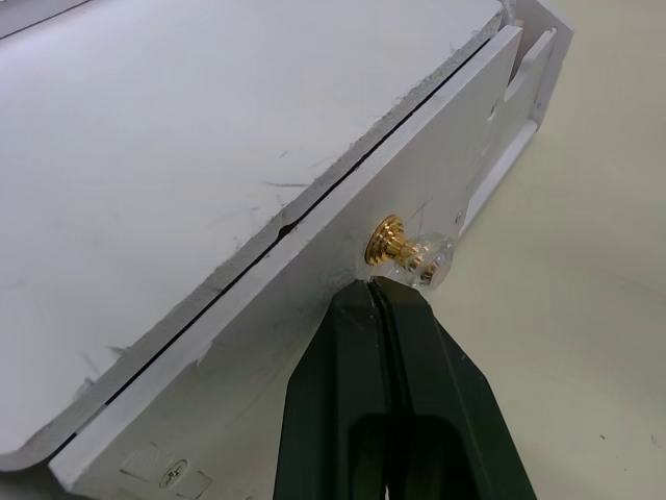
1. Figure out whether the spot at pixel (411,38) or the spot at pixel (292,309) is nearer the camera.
Measured from the camera, the closer of the spot at pixel (292,309) and the spot at pixel (411,38) is the spot at pixel (292,309).
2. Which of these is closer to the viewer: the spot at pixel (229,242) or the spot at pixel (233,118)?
Of the spot at pixel (229,242) and the spot at pixel (233,118), nearest the camera position is the spot at pixel (229,242).
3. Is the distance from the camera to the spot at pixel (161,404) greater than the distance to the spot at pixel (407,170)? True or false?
False.
